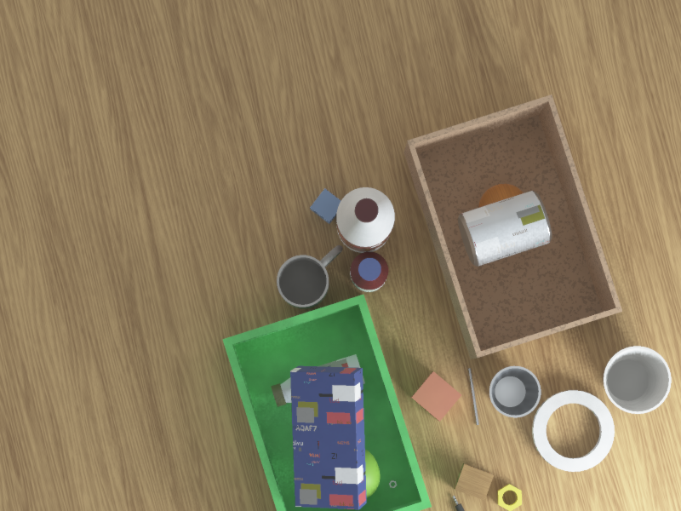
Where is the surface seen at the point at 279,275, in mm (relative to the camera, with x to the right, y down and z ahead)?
(-82, 27, 3346)

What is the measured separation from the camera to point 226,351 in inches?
131.56

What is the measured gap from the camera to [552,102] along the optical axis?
326.4 cm

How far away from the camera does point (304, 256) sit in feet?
10.981

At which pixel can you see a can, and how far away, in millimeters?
(505, 228), 3277 millimeters

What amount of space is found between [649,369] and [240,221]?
0.598 metres

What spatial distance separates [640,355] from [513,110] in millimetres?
385

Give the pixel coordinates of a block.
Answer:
(436, 396)

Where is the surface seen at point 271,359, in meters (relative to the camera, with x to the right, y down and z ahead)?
(-0.094, 0.144, 3.413)

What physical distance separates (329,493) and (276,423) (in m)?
0.154

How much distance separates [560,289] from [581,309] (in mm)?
40

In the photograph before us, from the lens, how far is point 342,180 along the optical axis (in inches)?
135.01

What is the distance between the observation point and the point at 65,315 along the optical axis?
341.9 centimetres

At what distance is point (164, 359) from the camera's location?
11.207 feet

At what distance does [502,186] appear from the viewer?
11.063 feet

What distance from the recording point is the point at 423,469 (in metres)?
3.408
